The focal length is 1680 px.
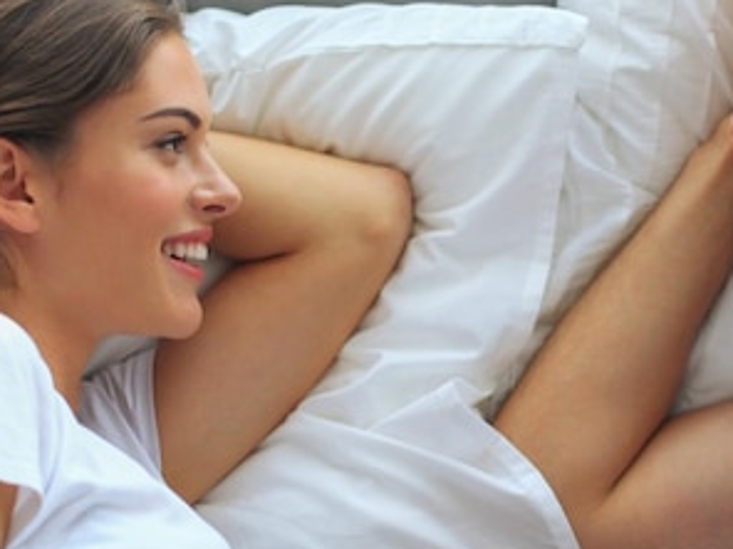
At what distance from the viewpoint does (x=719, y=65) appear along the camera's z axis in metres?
1.60

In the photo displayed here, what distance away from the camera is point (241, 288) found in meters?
1.52

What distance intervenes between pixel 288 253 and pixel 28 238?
268mm

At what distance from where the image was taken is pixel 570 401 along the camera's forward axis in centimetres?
151

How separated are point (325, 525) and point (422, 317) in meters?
0.21

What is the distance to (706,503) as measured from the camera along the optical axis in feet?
4.88

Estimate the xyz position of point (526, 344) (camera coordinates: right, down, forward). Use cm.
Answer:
(15, 7, 156)

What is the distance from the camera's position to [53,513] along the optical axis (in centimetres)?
119

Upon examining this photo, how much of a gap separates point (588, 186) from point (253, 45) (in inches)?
13.4

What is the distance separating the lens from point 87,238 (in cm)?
134

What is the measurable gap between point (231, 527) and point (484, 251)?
13.5 inches

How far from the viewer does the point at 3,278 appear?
53.3 inches

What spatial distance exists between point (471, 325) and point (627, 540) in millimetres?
242

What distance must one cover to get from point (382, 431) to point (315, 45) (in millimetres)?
370

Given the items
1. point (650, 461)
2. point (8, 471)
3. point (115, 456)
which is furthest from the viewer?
point (650, 461)

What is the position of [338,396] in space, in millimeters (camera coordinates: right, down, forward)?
(-26, 111, 1528)

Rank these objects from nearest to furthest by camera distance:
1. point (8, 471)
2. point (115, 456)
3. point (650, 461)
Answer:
point (8, 471)
point (115, 456)
point (650, 461)

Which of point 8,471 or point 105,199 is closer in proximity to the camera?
point 8,471

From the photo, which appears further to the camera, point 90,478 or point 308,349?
point 308,349

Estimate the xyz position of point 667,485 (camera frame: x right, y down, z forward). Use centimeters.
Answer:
(27, 19, 150)

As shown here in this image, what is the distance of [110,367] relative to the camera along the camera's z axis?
1.51 metres

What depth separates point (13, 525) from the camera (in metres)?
1.13
